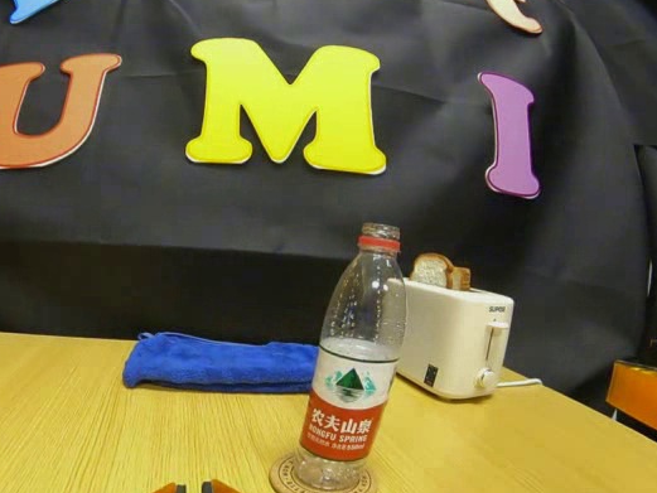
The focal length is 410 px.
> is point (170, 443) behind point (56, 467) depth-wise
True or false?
true
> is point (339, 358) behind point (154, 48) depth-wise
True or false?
false
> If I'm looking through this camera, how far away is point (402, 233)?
approx. 69.5 cm
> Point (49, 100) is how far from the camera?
approx. 59.2 cm
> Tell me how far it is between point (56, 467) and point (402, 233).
approx. 62.6 cm
